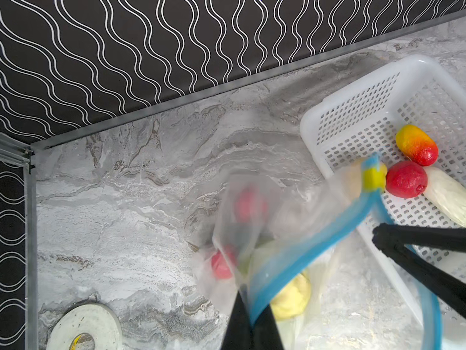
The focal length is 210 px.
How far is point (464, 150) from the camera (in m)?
0.357
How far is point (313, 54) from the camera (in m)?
0.521
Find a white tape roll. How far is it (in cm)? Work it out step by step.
Position in the image: (92, 319)
Edge pixels: (48, 341), (122, 341)
Apparent size = 122 − 48 = 74 px
True size ≈ 12.1 cm
Depth = focal length × true size / apparent size = 210 × 12.1 / 74 = 34.3 cm
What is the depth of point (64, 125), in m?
0.469
